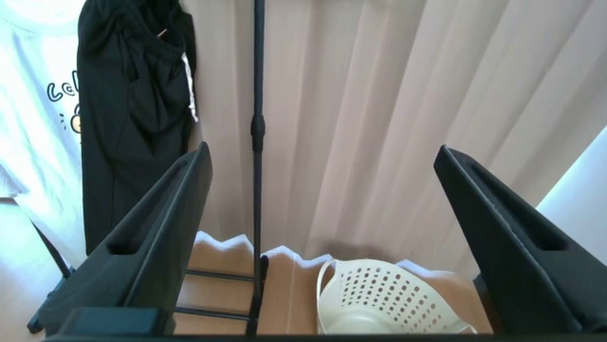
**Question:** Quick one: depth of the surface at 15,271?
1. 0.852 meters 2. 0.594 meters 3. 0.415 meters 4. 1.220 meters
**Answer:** 4

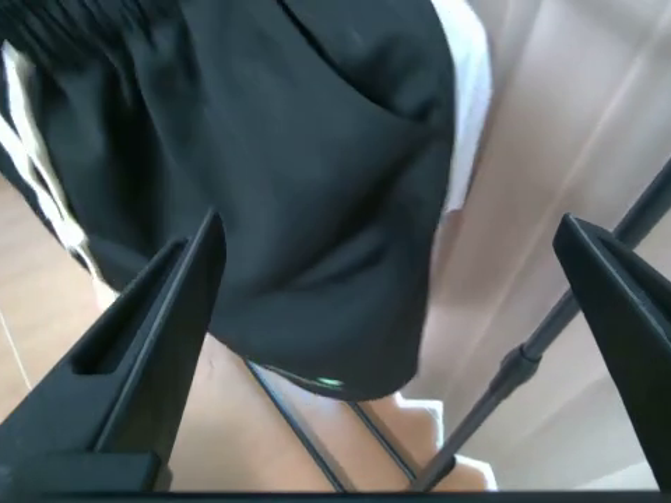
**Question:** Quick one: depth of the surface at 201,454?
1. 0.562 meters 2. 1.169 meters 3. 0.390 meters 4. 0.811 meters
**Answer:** 2

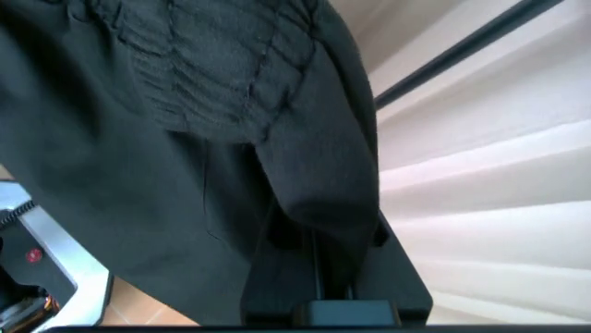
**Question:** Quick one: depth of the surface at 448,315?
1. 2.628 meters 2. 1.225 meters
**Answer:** 2

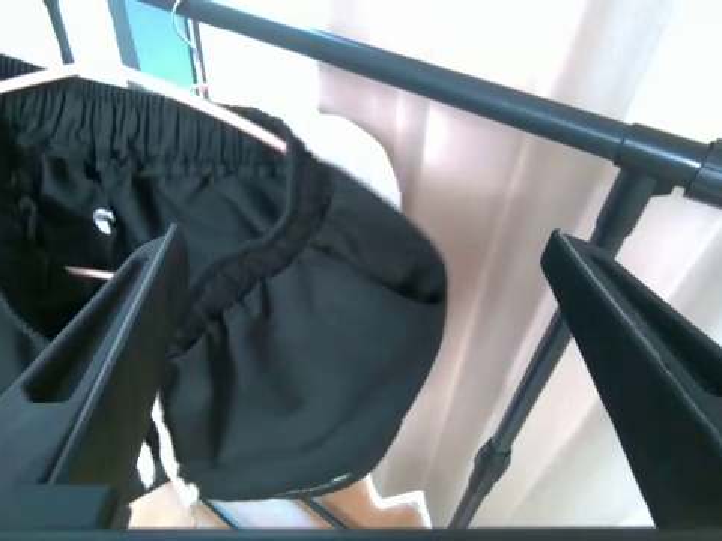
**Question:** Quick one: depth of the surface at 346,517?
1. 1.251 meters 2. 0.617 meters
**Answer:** 1

